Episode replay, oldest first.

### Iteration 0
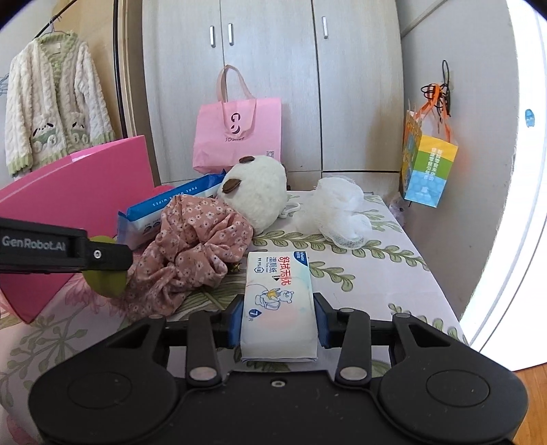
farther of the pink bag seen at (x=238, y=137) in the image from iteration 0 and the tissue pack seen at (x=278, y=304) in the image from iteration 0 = pink bag

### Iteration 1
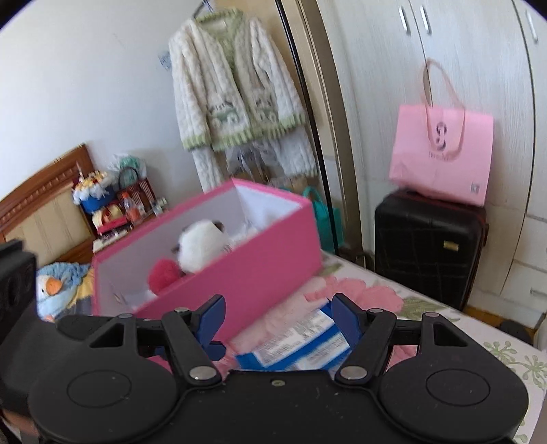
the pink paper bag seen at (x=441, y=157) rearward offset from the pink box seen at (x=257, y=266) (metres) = 0.31
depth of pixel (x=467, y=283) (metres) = 0.61
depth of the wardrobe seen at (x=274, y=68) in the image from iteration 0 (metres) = 0.78
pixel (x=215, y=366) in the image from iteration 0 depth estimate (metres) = 0.06
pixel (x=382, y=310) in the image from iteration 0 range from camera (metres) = 0.16
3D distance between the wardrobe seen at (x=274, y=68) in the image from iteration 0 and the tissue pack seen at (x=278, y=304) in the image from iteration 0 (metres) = 0.94
